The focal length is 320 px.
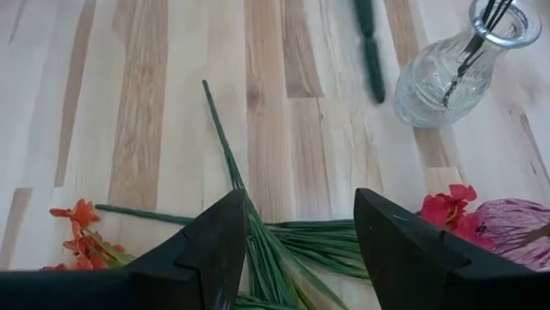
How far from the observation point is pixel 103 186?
31.6 cm

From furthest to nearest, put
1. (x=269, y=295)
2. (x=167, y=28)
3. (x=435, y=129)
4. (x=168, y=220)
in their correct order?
(x=167, y=28)
(x=435, y=129)
(x=168, y=220)
(x=269, y=295)

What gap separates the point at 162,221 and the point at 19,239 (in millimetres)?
132

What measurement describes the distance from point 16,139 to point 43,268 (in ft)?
0.464

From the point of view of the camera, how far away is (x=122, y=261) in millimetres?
275

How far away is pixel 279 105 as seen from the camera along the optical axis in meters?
0.356

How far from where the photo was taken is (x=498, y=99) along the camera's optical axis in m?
0.367

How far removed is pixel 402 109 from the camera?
335 millimetres

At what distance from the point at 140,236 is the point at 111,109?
0.145 metres

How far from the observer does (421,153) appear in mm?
340

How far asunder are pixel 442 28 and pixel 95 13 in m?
0.438

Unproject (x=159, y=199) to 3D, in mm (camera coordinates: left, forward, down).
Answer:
(112, 313, 44)

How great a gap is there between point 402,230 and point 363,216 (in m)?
0.022

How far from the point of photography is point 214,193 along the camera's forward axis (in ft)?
1.041

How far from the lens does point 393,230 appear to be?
7.8 centimetres

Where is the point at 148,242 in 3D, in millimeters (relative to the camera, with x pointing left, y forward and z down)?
(117, 298, 81)

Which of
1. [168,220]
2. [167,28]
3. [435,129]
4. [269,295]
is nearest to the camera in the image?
[269,295]

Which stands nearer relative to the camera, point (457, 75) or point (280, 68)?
point (457, 75)

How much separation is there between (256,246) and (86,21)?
34.5 cm

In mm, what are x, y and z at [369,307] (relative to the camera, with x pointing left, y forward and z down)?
(-83, 284, 134)

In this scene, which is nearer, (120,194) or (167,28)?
(120,194)

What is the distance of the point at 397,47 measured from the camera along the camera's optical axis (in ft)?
1.276

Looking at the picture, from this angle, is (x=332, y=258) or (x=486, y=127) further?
(x=486, y=127)
